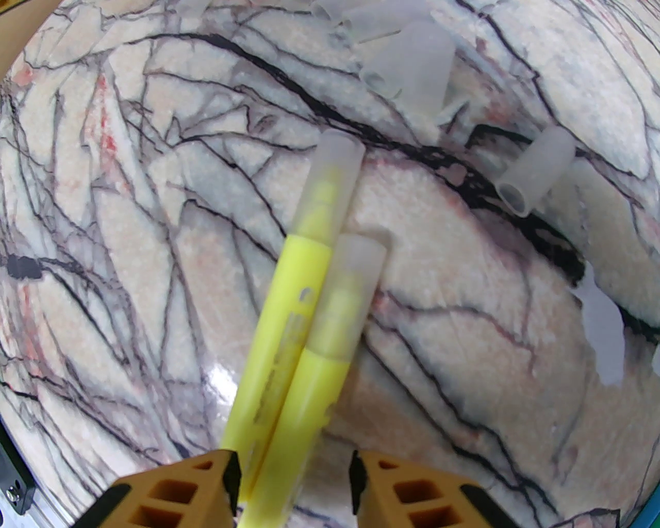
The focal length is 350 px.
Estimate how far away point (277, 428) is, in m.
0.097
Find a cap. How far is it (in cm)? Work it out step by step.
Pixel: (356, 266)
Edges: (327, 357), (365, 237)
Apparent span = √((365 - 327)² + (357 - 237)²) = 126 px
Real span ≈ 3.7 cm
Distance = focal length × real span / apparent span = 350 × 3.7 / 126 = 10.3 cm
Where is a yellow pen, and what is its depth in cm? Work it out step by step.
Pixel: (285, 322)
Edges: (263, 307), (310, 323)
Apparent span = √((310 - 263)² + (323 - 307)²) = 50 px
Real span ≈ 1.5 cm
Distance = focal length × real span / apparent span = 350 × 1.5 / 50 = 10.5 cm
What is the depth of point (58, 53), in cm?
17.9
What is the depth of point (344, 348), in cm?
9.7
